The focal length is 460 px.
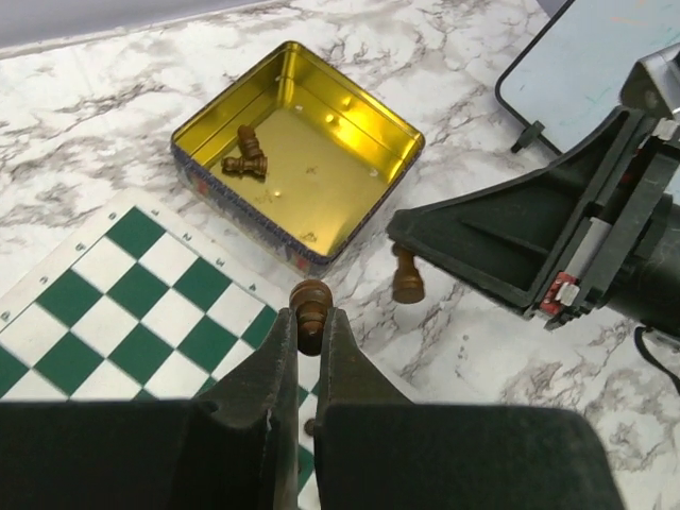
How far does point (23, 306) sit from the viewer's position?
0.358m

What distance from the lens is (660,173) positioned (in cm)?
19.2

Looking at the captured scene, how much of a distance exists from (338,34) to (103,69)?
25.8cm

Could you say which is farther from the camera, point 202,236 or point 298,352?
point 202,236

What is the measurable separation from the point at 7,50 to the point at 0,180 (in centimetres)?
14.4

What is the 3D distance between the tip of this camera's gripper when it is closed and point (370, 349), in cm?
26.9

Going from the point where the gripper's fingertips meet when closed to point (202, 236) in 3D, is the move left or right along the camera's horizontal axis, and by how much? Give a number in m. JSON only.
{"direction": "left", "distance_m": 0.115}

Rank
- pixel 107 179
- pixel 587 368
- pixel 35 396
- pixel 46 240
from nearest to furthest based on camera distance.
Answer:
1. pixel 35 396
2. pixel 46 240
3. pixel 107 179
4. pixel 587 368

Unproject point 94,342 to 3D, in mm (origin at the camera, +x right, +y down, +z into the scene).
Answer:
(-194, 69, 359)

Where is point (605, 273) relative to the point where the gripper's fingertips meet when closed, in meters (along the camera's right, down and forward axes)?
(0.118, -0.013, 0.042)

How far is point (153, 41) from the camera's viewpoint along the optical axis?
1.572 ft

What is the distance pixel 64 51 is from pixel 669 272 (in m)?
0.530

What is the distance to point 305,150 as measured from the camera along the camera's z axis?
465 mm

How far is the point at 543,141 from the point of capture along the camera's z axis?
0.519 metres

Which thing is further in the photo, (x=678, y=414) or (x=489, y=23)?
(x=489, y=23)

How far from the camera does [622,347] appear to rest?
0.467 meters

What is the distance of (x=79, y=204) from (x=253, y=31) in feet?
0.885

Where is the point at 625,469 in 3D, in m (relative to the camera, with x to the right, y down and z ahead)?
(0.263, 0.198, 0.419)

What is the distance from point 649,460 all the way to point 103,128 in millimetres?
602

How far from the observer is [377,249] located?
446 mm

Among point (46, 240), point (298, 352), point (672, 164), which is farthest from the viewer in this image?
point (46, 240)

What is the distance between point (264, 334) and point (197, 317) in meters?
0.058

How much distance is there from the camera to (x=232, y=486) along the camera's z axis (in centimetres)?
4.8

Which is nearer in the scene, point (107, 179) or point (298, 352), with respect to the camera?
point (298, 352)

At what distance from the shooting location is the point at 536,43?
49.6 cm

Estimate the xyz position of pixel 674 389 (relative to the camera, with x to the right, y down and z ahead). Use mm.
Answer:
(339, 136, 462)

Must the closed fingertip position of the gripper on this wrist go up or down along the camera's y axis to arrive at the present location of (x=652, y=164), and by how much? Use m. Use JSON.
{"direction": "up", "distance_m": 0.059}
